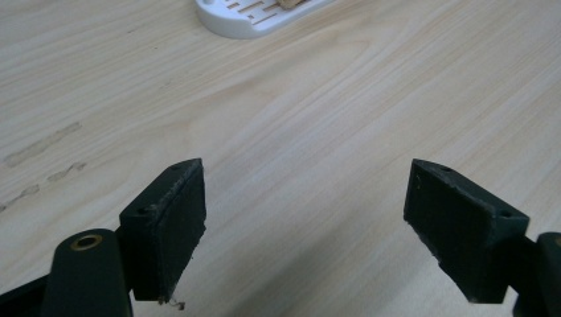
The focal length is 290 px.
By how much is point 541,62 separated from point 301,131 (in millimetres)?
176

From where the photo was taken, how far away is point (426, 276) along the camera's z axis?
127mm

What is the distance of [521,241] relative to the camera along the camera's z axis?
6.5 cm

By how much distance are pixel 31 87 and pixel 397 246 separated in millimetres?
225

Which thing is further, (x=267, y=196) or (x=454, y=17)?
(x=454, y=17)

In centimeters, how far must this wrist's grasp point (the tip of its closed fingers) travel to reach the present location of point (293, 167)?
3.8

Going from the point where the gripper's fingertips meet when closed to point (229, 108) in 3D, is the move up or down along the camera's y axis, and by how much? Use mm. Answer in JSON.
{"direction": "up", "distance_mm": 35}

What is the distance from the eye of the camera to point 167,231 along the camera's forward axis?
7.0 cm

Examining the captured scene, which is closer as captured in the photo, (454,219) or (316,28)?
(454,219)

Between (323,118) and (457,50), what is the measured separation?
114mm

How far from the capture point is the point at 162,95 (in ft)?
0.561

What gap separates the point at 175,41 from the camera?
19.3 centimetres

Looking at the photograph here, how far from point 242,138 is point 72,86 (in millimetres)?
112

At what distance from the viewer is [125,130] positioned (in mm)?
159

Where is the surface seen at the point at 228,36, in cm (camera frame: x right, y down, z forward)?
(-3.5, -8.4, 19.6)

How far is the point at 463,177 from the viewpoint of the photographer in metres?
0.081

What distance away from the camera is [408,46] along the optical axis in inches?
7.75

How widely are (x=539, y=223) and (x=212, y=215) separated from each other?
160 millimetres

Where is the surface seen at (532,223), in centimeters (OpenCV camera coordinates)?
(12.5, 3.3, 14.0)

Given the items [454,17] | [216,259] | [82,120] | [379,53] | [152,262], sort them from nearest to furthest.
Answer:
1. [152,262]
2. [216,259]
3. [82,120]
4. [379,53]
5. [454,17]

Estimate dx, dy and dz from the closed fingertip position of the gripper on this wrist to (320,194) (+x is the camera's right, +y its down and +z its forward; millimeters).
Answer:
(10, 12, 31)

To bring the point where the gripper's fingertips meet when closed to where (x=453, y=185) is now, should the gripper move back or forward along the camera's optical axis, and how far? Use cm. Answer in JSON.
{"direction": "back", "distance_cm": 3.6}

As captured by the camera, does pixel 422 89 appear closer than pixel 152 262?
No

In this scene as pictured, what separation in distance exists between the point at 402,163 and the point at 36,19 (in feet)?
0.865

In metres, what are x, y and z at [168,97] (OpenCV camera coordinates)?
(-0.066, -0.036, 0.171)

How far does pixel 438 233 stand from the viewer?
0.269 feet

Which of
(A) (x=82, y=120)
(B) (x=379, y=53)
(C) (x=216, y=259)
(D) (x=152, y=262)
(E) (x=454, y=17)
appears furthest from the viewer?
(E) (x=454, y=17)
